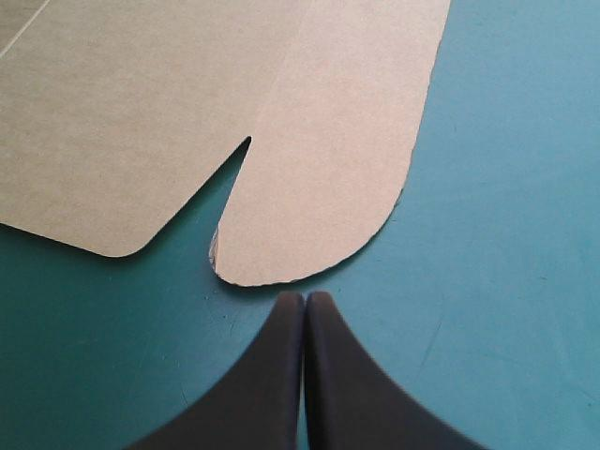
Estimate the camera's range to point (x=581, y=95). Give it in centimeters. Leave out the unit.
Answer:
32.0
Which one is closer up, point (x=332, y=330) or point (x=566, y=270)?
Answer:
point (x=332, y=330)
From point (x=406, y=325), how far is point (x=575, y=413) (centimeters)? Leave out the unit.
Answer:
8.6
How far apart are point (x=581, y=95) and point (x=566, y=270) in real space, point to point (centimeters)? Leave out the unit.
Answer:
13.5
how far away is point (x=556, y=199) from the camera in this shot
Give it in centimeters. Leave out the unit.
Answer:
28.0
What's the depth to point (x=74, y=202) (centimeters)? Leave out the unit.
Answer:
27.3
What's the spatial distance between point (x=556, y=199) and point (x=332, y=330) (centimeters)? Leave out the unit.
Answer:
23.7
